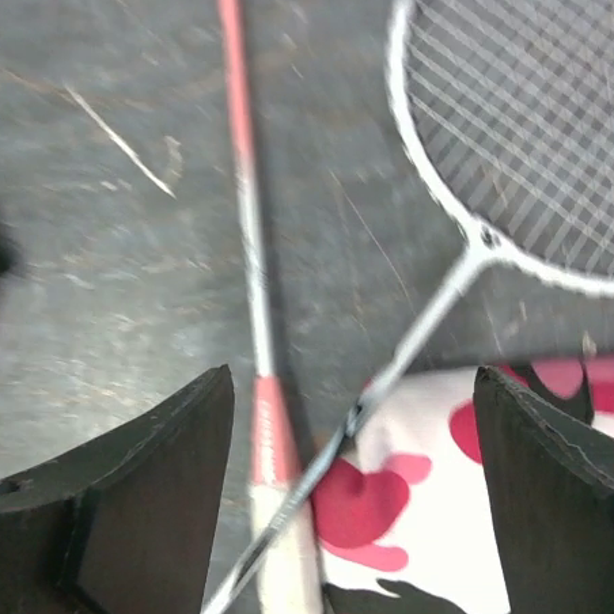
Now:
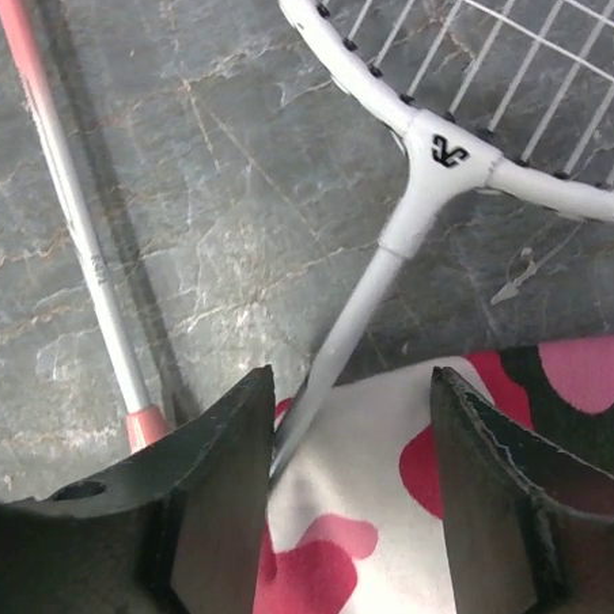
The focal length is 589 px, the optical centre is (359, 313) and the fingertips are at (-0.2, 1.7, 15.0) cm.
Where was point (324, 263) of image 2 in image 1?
[403, 298]
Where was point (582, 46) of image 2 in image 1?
[559, 198]
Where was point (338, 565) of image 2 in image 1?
[397, 487]
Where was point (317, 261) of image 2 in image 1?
[398, 296]
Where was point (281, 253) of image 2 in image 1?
[377, 288]
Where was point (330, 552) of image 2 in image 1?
[393, 478]
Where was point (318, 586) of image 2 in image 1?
[384, 500]
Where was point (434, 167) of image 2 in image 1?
[486, 248]
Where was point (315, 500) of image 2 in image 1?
[390, 442]
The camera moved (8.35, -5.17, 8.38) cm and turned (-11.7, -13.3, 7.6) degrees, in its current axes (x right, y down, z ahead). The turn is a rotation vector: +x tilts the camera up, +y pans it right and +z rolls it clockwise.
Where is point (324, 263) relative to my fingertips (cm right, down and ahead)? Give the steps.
Same point in image 1: (403, 298)
Lens distortion: small
Corrected for the turn = (403, 298) rotated by (11.7, 13.3, -7.6) degrees = (538, 156)
Parallax in x = 538 − 324 = 214 px
Pixels from centre = 538 − 359 = 179 px
Depth = (focal length × move right − pixels from centre × move ahead) / parallax = (589 × 8.35 − 179 × 8.38) / 214 = (4918.15 − 1500.02) / 214 = 3418.13 / 214 = 16.0 cm
Right of the camera = (x − centre x) × depth / focal length = (324 − 359) × 16.0 / 589 = -1.0 cm
Down from the camera = (y − centre y) × depth / focal length = (263 − 313) × 16.0 / 589 = -1.4 cm
From the fingertips = (right, down, depth) − fingertips = (-1.0, -1.4, 16.0) − (-0.2, 1.7, 15.0) = (-0.8, -3.1, 1.0) cm
Between the fingers? no
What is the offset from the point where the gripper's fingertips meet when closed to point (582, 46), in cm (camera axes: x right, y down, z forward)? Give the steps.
Same point in image 1: (559, 198)
Lens distortion: small
Corrected for the turn = (559, 198) rotated by (11.7, 13.3, -7.6) degrees = (720, 2)
Parallax in x = 720 − 582 = 138 px
Pixels from centre = 720 − 359 = 361 px
Depth = (focal length × move right − pixels from centre × move ahead) / parallax = (589 × 8.35 − 361 × 8.38) / 138 = (4918.15 − 3025.18) / 138 = 1892.97 / 138 = 13.7 cm
Right of the camera = (x − centre x) × depth / focal length = (582 − 359) × 13.7 / 589 = 5.2 cm
Down from the camera = (y − centre y) × depth / focal length = (46 − 313) × 13.7 / 589 = -6.2 cm
From the fingertips = (right, down, depth) − fingertips = (5.2, -6.2, 13.7) − (-0.2, 1.7, 15.0) = (5.4, -7.9, -1.3) cm
Between the fingers? no
